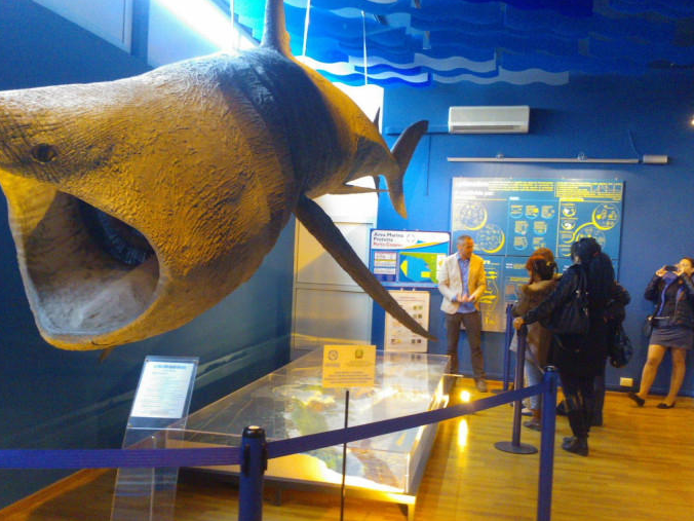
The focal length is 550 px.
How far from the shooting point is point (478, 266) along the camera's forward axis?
6.52 meters

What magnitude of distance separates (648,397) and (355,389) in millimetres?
4205

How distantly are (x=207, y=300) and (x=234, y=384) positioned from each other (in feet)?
17.4

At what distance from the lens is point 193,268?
760 mm

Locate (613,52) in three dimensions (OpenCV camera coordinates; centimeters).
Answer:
(270, -210, 563)

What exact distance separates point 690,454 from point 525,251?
3079 millimetres

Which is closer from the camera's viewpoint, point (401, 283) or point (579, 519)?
point (579, 519)

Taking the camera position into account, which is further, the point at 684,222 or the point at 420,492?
the point at 684,222

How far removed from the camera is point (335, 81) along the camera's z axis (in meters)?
6.89

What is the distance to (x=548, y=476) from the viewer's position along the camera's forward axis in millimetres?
2648

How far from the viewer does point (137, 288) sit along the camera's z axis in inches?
31.5

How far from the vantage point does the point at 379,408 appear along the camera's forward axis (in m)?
4.10

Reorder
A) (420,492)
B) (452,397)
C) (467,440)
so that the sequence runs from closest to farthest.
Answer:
(420,492), (467,440), (452,397)

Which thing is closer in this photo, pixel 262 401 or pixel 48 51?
pixel 48 51

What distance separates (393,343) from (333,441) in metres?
4.97

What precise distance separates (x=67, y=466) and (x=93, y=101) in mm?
974

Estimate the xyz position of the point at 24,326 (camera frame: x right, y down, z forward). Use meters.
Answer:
(-1.85, 0.38, 3.11)

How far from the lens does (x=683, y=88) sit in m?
6.74

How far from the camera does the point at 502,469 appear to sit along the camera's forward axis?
165 inches

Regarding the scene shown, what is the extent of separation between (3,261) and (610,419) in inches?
220

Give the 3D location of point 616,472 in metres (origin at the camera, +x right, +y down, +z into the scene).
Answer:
(2.08, 1.64, 4.23)

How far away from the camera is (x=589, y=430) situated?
16.7 ft

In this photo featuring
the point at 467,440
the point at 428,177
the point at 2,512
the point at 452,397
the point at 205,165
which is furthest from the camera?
the point at 428,177
